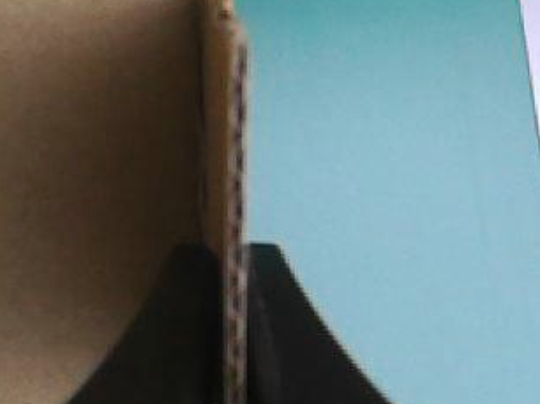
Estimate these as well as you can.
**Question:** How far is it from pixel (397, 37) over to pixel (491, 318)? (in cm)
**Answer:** It comes to 15.4 cm.

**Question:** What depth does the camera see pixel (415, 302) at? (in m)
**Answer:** Approximately 0.444 m.

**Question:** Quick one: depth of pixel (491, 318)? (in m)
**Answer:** Approximately 0.477 m.

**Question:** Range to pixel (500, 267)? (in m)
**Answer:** 0.482 m.

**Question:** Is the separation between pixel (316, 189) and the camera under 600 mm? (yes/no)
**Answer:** yes

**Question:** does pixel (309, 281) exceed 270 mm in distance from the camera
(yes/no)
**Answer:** yes

